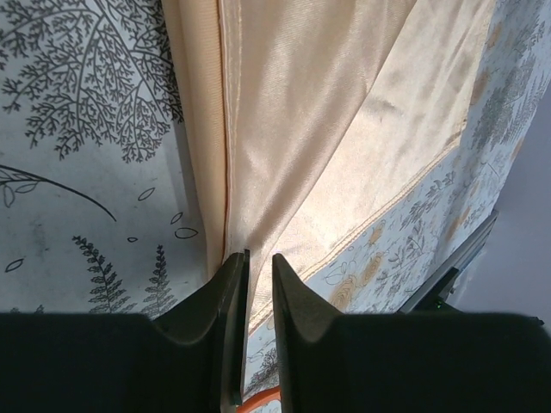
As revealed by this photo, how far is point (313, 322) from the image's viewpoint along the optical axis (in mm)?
78

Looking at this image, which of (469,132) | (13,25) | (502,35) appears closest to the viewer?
(13,25)

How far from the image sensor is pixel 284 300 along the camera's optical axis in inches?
3.64

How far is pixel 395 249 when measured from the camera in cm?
31.5

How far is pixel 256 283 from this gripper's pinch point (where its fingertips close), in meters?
0.025

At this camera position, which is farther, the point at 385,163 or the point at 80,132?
the point at 385,163

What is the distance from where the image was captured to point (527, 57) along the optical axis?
0.383 meters

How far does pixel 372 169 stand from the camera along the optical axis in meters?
0.206

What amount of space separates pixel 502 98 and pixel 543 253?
1.460 feet

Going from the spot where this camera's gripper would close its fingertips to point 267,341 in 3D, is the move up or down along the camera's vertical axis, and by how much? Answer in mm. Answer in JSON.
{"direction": "down", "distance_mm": 55}

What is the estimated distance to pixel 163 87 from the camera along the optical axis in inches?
3.86

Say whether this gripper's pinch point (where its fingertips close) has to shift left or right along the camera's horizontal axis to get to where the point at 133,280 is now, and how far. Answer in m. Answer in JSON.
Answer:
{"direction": "left", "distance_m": 0.038}

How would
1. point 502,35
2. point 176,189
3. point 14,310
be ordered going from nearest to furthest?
point 14,310 < point 176,189 < point 502,35

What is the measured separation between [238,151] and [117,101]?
0.042m

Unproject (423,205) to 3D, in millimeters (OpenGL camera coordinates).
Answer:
(127, 1, -323)

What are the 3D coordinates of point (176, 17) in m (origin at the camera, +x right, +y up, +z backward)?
(-0.025, 0.047, -0.091)

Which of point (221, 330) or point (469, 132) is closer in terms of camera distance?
point (221, 330)

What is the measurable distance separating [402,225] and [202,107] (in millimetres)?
238

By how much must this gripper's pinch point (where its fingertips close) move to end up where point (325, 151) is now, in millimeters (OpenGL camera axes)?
(28, 43, -4)

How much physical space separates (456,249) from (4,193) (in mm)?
564

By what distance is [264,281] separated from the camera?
175 mm

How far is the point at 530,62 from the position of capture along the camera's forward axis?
0.405m

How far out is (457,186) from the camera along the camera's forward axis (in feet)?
1.274

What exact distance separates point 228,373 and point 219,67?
0.079m

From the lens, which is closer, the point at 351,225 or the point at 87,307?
the point at 87,307

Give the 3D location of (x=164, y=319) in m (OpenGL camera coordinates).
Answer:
(-0.025, -0.025, -0.080)

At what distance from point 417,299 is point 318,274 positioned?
0.297 metres
